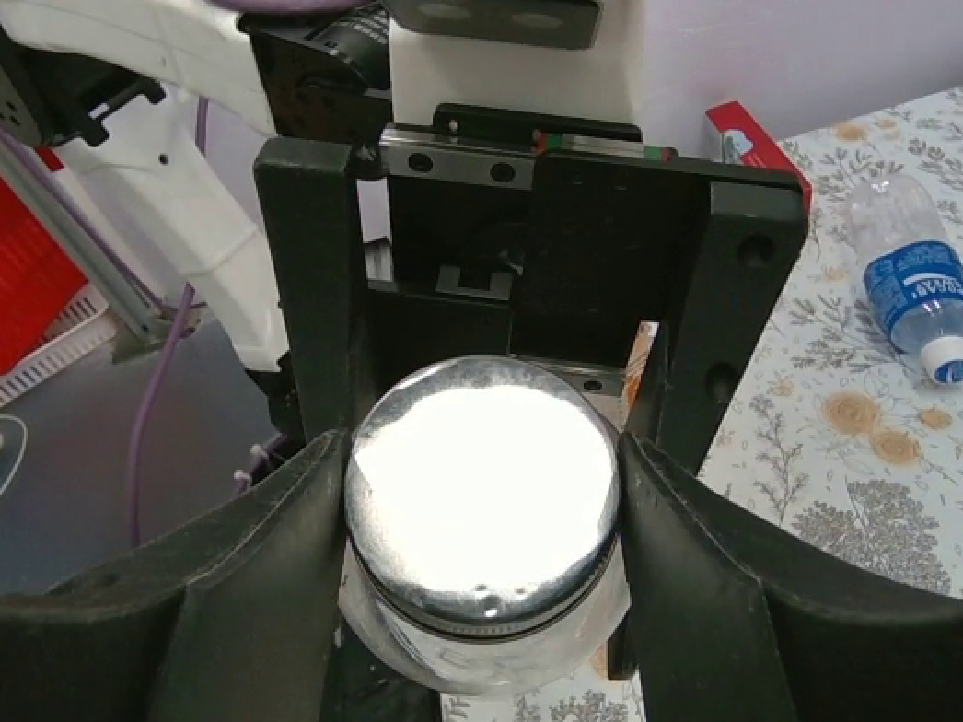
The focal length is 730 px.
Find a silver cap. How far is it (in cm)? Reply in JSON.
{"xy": [483, 492], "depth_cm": 12.8}
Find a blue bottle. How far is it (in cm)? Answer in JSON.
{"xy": [921, 295], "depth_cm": 52.4}
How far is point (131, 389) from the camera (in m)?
0.798
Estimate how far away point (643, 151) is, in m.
0.165
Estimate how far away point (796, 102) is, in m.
0.821
